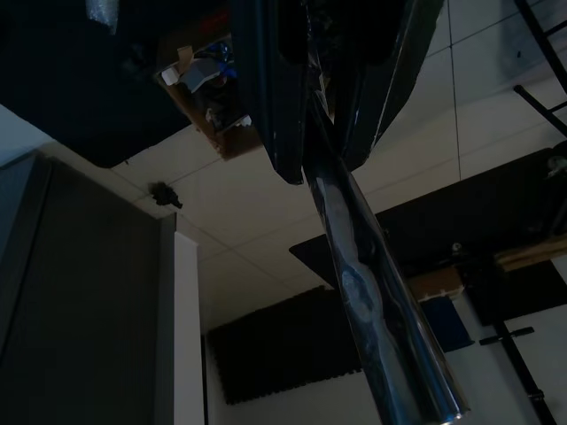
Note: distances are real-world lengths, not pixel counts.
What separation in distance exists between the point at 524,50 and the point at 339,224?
44.05 inches

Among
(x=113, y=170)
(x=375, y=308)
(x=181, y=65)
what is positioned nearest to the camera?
(x=375, y=308)

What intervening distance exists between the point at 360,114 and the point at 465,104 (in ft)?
3.719

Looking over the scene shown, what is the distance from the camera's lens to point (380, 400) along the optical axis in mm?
65

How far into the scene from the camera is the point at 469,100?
101.3 centimetres

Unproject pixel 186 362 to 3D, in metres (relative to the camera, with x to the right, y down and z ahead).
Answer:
(-0.280, 0.427, 1.045)

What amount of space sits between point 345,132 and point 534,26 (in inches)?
40.42

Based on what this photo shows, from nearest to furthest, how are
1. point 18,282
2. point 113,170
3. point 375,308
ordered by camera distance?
point 375,308, point 18,282, point 113,170

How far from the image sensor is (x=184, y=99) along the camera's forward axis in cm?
68.6

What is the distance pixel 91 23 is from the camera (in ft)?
2.082

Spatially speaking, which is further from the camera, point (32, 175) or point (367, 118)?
point (32, 175)

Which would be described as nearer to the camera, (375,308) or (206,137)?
(375,308)

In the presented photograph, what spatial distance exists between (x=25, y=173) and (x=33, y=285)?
11.56 inches

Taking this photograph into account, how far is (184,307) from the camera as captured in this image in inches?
44.31

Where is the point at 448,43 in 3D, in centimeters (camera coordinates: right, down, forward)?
(40.6, -42.5, 83.3)

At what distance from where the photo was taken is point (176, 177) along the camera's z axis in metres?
1.095

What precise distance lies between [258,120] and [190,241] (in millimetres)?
1250

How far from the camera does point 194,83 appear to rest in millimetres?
638

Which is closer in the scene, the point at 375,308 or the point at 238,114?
the point at 375,308

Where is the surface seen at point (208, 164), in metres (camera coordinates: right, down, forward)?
(-0.218, -0.169, 1.068)

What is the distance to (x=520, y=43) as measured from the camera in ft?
2.886

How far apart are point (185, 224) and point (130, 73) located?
2.181 ft

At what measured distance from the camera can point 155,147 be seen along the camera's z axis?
0.968 m
